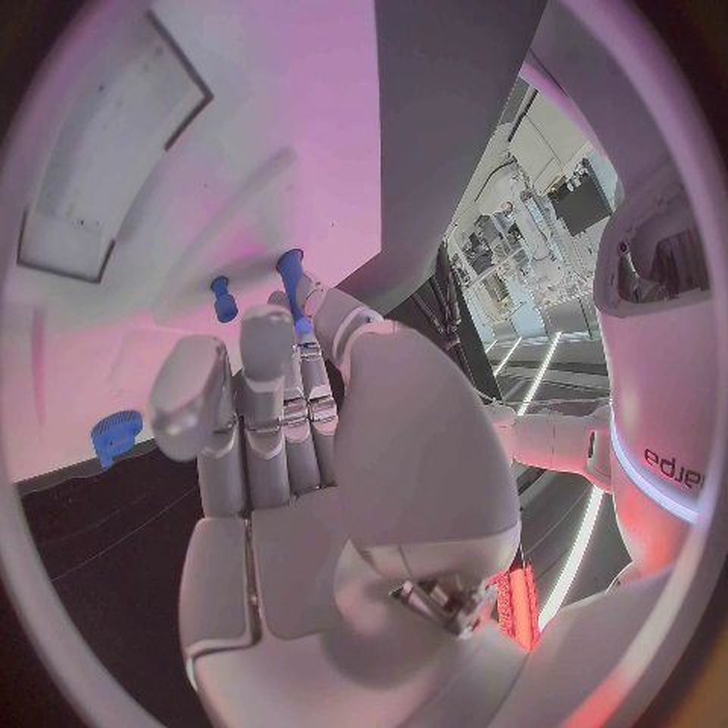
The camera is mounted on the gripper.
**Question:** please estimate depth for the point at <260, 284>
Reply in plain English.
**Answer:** Somewhere near 14 cm.

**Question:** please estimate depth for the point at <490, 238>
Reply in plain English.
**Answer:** Somewhere near 282 cm.

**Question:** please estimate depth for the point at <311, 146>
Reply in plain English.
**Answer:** Somewhere near 8 cm.

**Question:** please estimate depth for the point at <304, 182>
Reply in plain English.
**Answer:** Somewhere near 9 cm.

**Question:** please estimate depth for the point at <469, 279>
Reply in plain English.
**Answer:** Somewhere near 320 cm.

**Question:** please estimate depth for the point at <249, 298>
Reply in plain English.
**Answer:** Somewhere near 14 cm.

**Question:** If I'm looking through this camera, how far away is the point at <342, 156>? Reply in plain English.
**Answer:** It's about 9 cm away.

